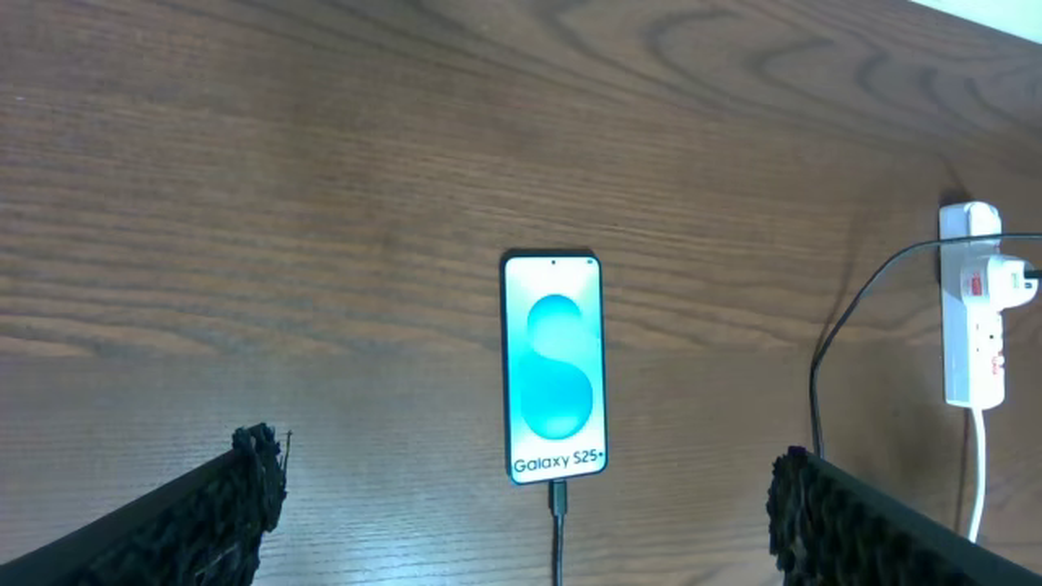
<question>how long the phone is? No need to be exact. Tell me briefly.</question>
<answer>About 159 mm, I think.</answer>
